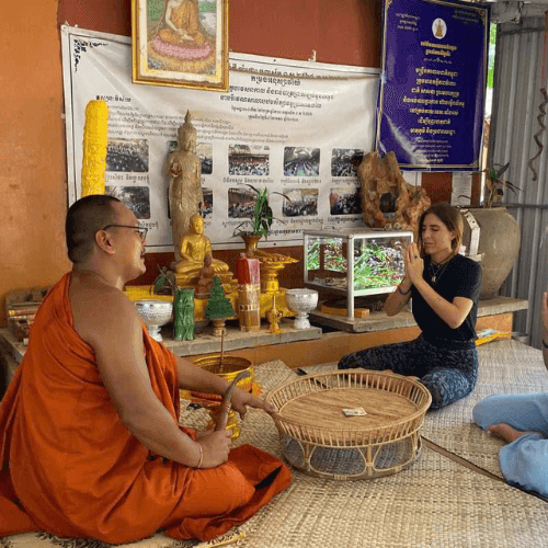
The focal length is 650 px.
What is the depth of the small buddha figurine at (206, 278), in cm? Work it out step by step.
Opposite edges: (211, 254), (196, 296)
Actual size ~ 29.4 cm
Apparent size = sqrt((211 - 196)**2 + (296 - 254)**2) = 45 px
Depth = focal length * actual size / apparent size = 650 * 29.4 / 45 = 424.7 cm
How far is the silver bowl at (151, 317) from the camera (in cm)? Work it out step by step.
Opposite edges: (159, 299), (159, 341)
Actual size ~ 25.6 cm
Apparent size = 341 - 299 = 42 px
Depth = focal length * actual size / apparent size = 650 * 25.6 / 42 = 396.2 cm
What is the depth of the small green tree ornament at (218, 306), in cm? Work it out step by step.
Opposite edges: (215, 277), (219, 335)
Actual size ~ 36.6 cm
Apparent size = sqrt((219 - 215)**2 + (335 - 277)**2) = 58 px
Depth = focal length * actual size / apparent size = 650 * 36.6 / 58 = 410.2 cm
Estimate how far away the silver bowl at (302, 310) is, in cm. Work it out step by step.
Opposite edges: (302, 288), (302, 329)
Actual size ~ 28.6 cm
Apparent size = 329 - 288 = 41 px
Depth = focal length * actual size / apparent size = 650 * 28.6 / 41 = 453.4 cm
